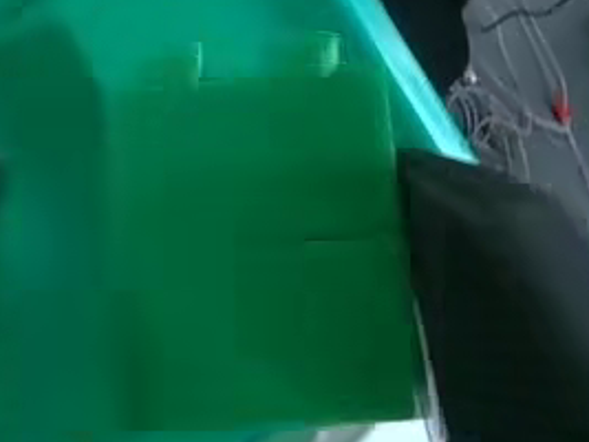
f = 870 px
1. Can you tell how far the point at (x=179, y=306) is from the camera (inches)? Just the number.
3.9
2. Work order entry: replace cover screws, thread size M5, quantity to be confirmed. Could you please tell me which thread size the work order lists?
M5
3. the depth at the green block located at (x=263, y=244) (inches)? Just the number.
3.9
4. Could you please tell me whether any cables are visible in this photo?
Yes, there are some thin cables in view.
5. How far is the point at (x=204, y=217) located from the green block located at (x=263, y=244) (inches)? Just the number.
0.3
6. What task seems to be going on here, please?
Possibly handling a green, boxy object
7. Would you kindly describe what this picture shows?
A blurry close-up shows a large green, boxy surface against a teal background, with a dark gripper-like shape at the right and thin cables on a grey surface in the upper right corner.
